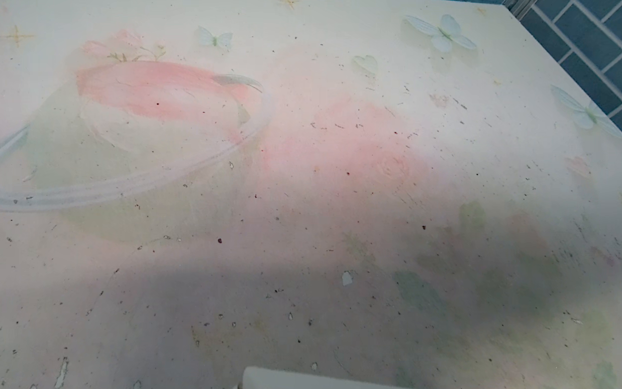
Who's closer to the camera, pixel column 527, row 267 or pixel column 284, row 184? Tell me briefly.
=> I'd say pixel column 284, row 184.
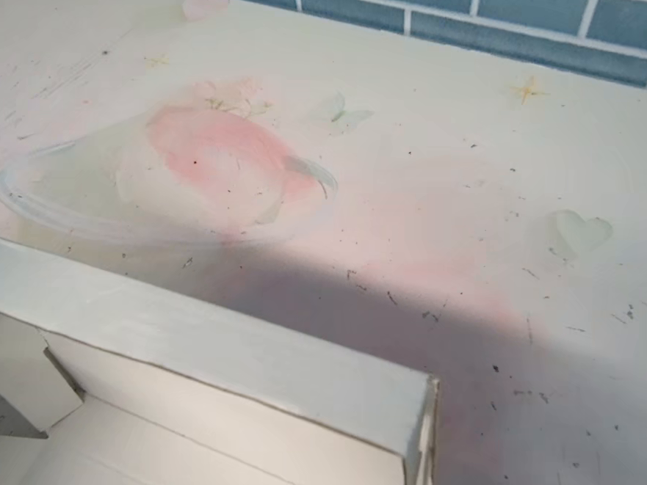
Who's closer to the camera, pixel column 479, row 227 or pixel column 518, row 117? Tell me briefly.
=> I'd say pixel column 479, row 227.
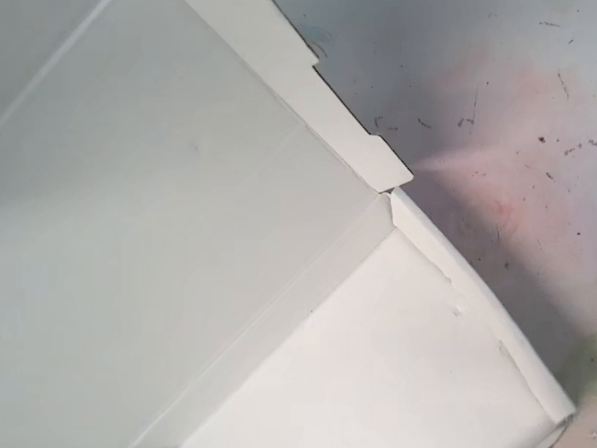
Who's closer to the camera, pixel column 317, row 148 or pixel column 72, row 96? Tell me briefly.
=> I'd say pixel column 72, row 96.
